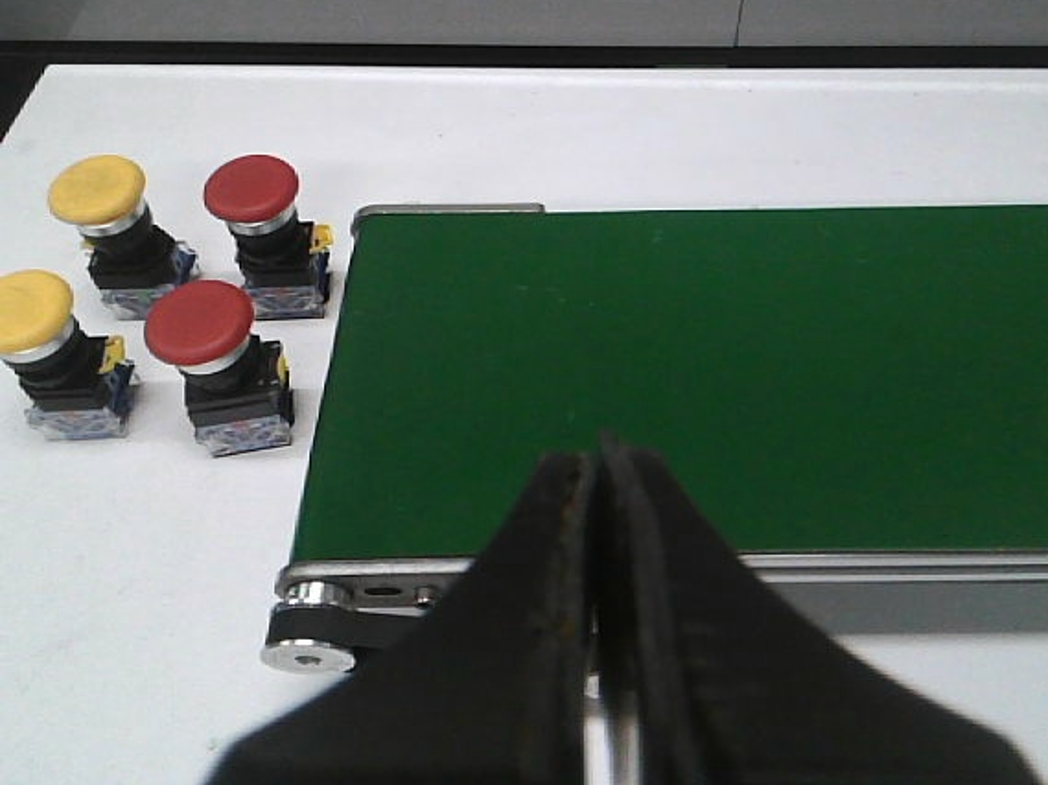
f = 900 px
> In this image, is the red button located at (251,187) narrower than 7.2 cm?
Yes
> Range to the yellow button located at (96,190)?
About 14.6 in.
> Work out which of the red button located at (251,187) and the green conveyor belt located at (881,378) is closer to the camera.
The green conveyor belt, by the look of it.
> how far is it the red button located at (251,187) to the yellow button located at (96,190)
Estimated: 2.4 in.
